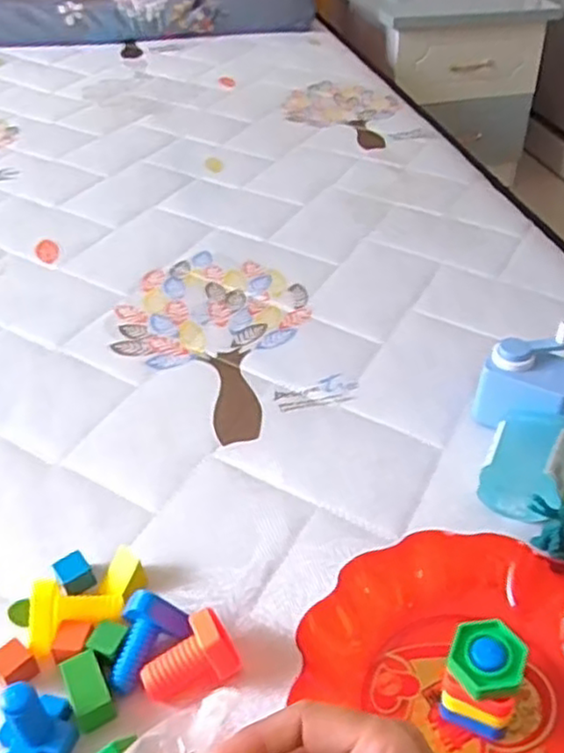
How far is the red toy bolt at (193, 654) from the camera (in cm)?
43.7
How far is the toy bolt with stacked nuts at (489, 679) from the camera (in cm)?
42.5
